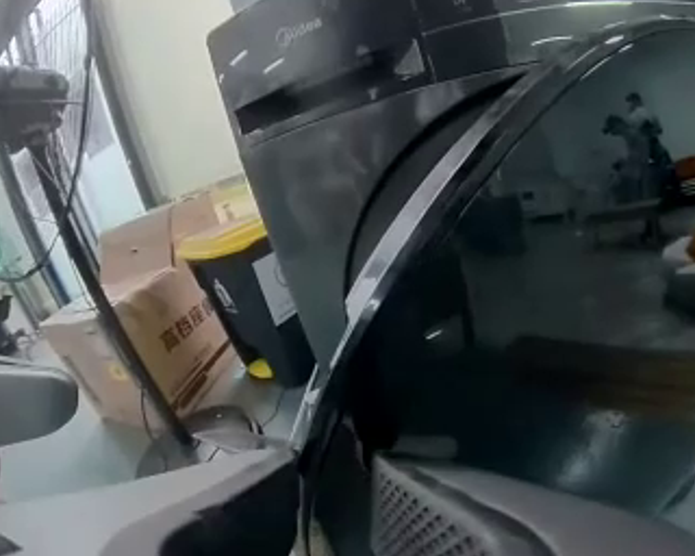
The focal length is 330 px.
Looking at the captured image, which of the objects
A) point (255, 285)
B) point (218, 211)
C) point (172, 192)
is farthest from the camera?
point (172, 192)

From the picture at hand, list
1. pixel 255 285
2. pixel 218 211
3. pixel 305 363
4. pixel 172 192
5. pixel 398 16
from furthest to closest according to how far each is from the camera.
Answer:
pixel 172 192, pixel 218 211, pixel 305 363, pixel 255 285, pixel 398 16

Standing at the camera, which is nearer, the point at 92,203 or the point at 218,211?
the point at 218,211

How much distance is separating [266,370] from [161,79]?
5.101 feet

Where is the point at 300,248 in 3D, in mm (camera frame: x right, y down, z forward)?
(-52, -33, 364)

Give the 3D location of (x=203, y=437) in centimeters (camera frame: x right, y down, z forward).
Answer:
(-43.9, 48.8, 89.3)

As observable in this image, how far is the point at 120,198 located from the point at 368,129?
2.136 m

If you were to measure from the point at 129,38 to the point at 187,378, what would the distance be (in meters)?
1.805

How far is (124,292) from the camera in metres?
1.016

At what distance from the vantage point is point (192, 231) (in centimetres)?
127.8

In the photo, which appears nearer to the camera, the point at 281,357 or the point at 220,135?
the point at 281,357

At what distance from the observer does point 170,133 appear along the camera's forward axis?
1.553 meters

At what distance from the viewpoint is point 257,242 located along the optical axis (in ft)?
3.074

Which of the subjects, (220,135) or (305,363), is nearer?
(305,363)

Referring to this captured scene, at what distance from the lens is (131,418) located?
1.102 m

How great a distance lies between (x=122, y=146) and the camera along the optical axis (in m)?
1.601

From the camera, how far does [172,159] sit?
5.315 ft

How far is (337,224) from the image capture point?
33.7cm

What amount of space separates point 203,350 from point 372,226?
1192mm

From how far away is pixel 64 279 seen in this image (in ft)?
7.835

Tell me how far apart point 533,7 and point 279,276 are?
91.5 cm

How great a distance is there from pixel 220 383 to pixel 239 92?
4.072ft

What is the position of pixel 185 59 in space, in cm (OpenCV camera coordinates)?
(-78.9, -108.3, 135.0)
